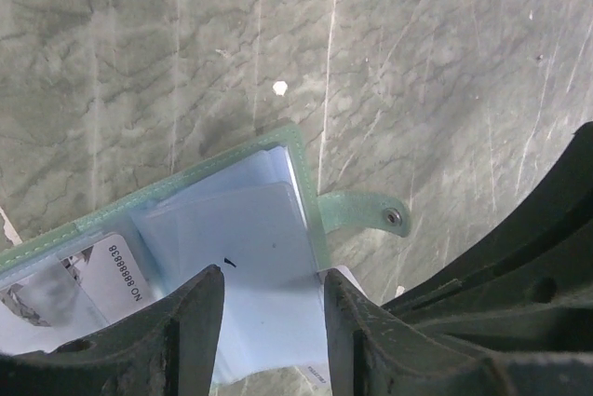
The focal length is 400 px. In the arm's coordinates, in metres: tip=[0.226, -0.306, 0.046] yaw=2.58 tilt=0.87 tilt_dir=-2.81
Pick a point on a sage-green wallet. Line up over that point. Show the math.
Sage-green wallet: at (42, 260)
Spot straight below the gripper: (240, 256)
Offset right in the picture ≈ -0.069 m
Offset up in the picture ≈ 0.007 m
Picture right, in the arm's axes = (cos(yaw), sin(yaw)) = (cos(2.58), sin(2.58)) = (-0.846, 0.533)
Picture up, in the arm's axes = (-sin(yaw), cos(yaw)) = (-0.533, -0.846)
Move = offset right · picture right + offset up · picture up = -0.069 · (-0.846, 0.533) + 0.007 · (-0.533, -0.846) = (0.055, -0.043) m
Goal = tip + move = (0.226, -0.306) + (0.055, -0.043) = (0.281, -0.349) m
Distance to move = √(0.055² + (-0.043)²) = 0.070 m
Lined up already (within 0.02 m)? 0.070 ≥ 0.02, so no
